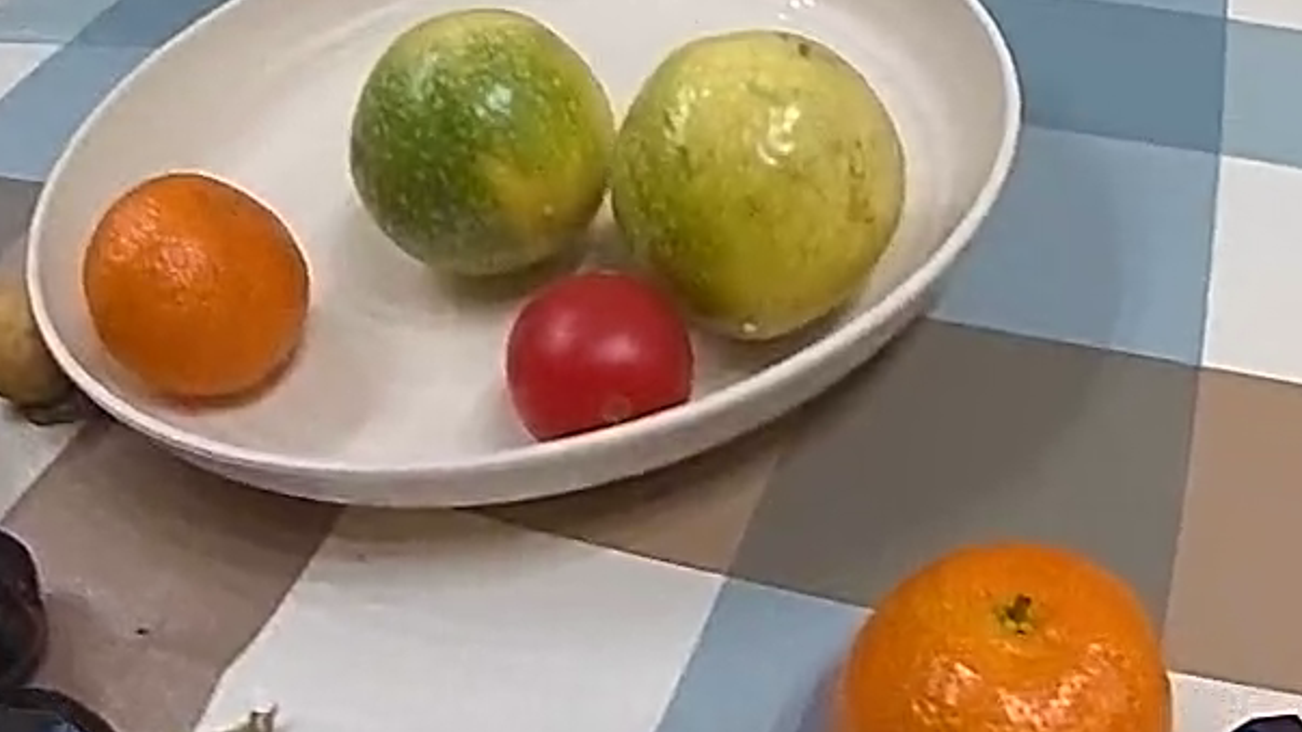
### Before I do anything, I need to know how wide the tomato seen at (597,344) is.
3.0 cm, roughly.

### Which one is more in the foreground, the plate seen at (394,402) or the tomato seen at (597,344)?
Closer: the tomato

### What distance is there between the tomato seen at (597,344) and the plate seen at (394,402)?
About 5.4 cm.

